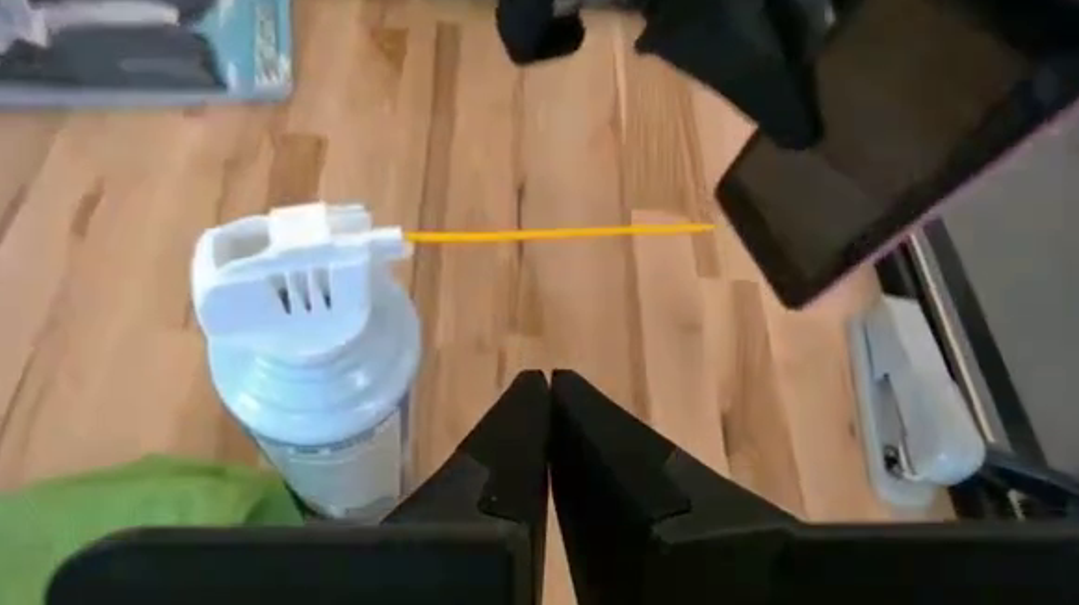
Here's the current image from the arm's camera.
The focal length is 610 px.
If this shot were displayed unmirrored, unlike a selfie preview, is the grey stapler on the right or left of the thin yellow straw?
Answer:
Right.
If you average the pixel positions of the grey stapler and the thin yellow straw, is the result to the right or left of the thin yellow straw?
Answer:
Right.
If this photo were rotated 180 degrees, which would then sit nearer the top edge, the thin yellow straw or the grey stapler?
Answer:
The grey stapler.
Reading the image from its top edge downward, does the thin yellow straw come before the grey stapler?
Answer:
Yes.
